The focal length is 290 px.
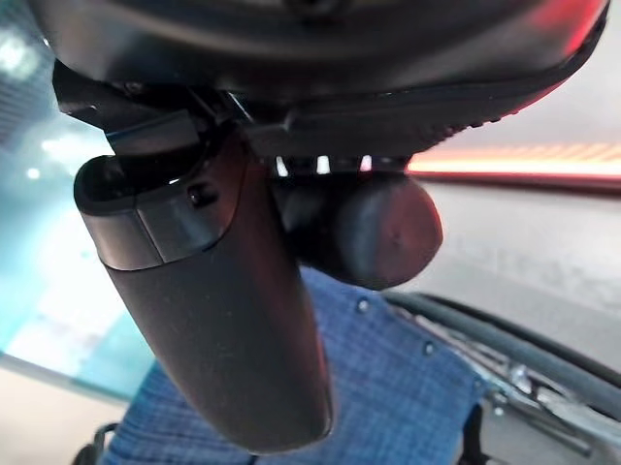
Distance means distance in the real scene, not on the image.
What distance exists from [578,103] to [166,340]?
833 mm

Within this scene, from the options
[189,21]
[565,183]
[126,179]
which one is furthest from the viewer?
[565,183]

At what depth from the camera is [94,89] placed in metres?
0.055

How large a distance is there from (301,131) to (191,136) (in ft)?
0.080

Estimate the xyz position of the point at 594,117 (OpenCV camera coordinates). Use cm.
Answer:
(58.8, -25.1, 59.0)

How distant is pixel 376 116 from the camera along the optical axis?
2.50 inches

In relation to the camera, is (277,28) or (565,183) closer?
(277,28)

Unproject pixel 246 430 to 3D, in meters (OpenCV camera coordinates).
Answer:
(-0.018, 0.056, 0.085)

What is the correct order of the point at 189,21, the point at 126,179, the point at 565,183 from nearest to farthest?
the point at 189,21
the point at 126,179
the point at 565,183

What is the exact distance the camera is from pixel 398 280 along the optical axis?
0.087 meters

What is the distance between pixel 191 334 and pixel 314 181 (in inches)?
2.18

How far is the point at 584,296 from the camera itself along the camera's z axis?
2.036 ft

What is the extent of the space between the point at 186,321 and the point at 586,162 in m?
0.936

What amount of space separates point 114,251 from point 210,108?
3.6cm

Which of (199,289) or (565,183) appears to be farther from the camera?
(565,183)

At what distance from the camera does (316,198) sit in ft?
0.292

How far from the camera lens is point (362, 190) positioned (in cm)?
8.1

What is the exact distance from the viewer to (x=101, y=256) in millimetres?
64

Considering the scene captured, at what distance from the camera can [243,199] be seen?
0.066 m

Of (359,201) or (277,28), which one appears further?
(359,201)

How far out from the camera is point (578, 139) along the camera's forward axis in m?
0.659

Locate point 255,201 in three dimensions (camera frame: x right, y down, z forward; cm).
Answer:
(-1.3, -0.9, 6.9)

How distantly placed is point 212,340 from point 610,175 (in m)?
0.927
